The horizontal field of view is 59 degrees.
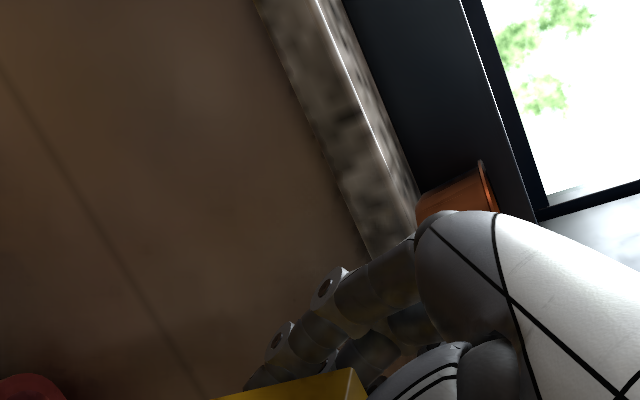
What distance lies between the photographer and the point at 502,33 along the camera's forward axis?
6.451 meters

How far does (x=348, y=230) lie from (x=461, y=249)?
0.127m

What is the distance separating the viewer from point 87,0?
0.218m

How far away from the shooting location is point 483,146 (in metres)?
0.251

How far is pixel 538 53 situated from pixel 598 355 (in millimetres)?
6919

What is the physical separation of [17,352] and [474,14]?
0.311m

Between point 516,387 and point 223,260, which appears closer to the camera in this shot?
point 516,387

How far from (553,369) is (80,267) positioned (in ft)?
0.814

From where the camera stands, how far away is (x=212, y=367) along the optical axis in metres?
0.283

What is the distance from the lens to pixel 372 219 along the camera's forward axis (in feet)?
0.717

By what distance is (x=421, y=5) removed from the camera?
0.232 meters

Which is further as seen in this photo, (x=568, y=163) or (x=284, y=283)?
(x=568, y=163)

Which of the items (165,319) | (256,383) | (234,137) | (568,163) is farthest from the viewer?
(568,163)

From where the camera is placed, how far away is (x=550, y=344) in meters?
0.075

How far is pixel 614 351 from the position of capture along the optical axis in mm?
67

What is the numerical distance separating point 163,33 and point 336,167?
84mm

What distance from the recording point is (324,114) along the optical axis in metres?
0.205

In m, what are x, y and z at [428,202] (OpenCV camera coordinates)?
(0.044, 0.001, 0.229)

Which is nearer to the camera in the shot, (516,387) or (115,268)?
(516,387)

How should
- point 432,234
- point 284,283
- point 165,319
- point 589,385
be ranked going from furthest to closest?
point 165,319
point 284,283
point 432,234
point 589,385

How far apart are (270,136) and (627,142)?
22.182 feet

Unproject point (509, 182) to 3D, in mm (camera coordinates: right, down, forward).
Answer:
(86, -8, 255)

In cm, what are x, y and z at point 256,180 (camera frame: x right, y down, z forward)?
(-2.6, -0.8, 23.6)
